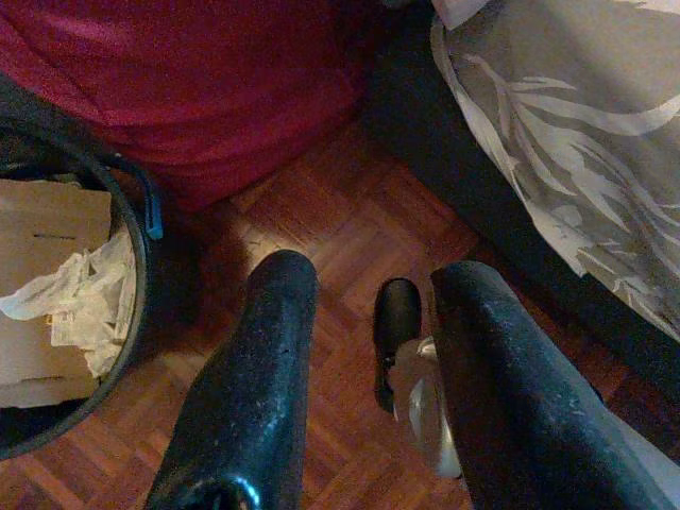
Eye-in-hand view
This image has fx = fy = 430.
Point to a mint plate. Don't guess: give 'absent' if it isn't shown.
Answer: absent
Depth of the reddish parquet floor at (318, 223) from the viewer? Don't guess: give 'absent' if it isn't shown.
Answer: Approximately 26.6 inches
Find the round black bin. Give the pixel, then the depth in inches. Don't guess: give 'absent' if it isn't shown.
Answer: (73, 309), 21.2 inches
Tell me which of the surface at (51, 67) and the surface at (85, 308) is more distant from the lens.
Answer: The surface at (85, 308)
